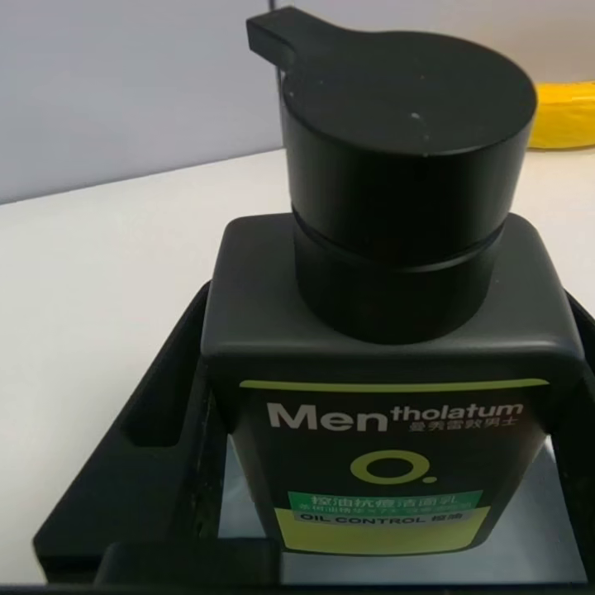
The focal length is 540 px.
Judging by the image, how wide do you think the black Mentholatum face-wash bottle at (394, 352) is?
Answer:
around 62 mm
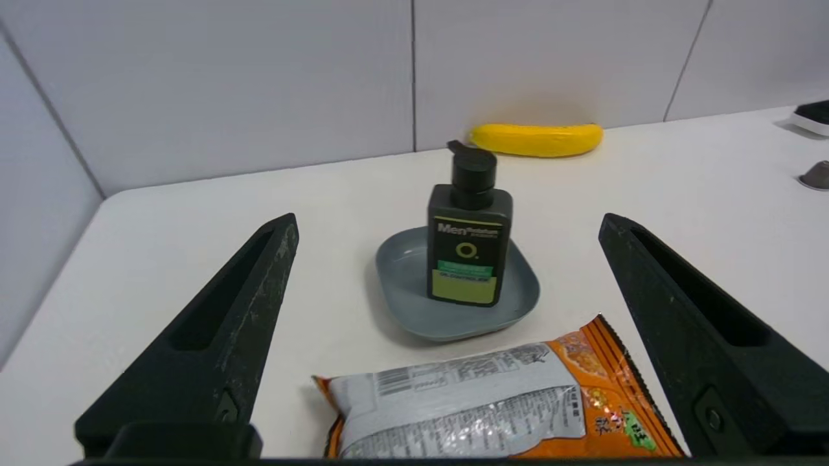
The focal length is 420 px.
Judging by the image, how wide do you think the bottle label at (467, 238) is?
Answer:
around 52 mm
